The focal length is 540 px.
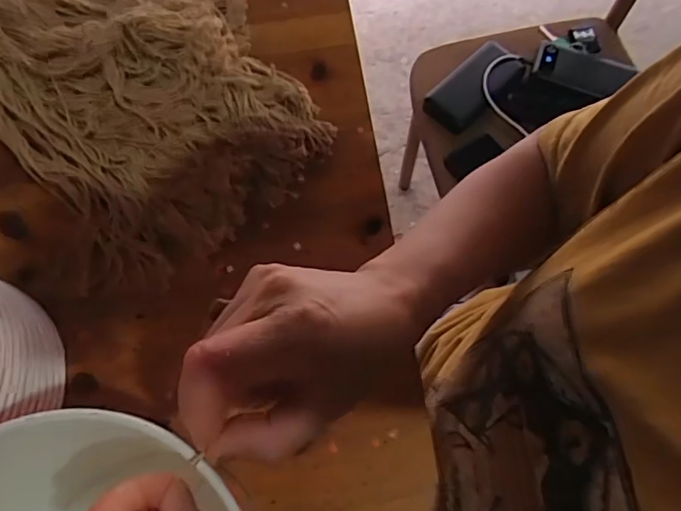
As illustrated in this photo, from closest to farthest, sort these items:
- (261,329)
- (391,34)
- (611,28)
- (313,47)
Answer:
1. (261,329)
2. (313,47)
3. (611,28)
4. (391,34)

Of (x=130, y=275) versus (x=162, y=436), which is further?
(x=130, y=275)

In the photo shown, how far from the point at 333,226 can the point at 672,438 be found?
249 millimetres

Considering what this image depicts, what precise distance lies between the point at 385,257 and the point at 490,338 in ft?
0.326

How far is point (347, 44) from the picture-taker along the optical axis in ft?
1.503

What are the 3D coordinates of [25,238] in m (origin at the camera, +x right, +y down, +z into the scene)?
(-0.230, -0.012, 0.393)

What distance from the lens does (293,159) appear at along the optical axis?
400mm

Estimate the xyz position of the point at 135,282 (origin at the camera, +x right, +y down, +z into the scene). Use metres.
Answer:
(-0.146, 0.019, 0.383)

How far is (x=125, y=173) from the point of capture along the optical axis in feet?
1.252

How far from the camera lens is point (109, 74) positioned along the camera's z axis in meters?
0.362

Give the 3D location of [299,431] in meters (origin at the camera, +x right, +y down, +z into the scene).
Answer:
(-0.017, 0.071, 0.219)

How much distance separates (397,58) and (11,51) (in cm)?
110.1

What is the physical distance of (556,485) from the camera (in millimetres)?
262

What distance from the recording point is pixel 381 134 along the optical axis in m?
1.225

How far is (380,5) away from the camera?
137.2cm

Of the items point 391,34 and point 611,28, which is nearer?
point 611,28

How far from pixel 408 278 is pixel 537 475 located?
0.120m

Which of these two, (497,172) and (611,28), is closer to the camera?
(497,172)

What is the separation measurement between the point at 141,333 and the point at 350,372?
0.668ft

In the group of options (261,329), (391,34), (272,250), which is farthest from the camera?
(391,34)

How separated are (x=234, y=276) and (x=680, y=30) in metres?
1.454

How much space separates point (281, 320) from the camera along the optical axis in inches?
8.27

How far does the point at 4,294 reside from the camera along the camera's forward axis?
340 mm
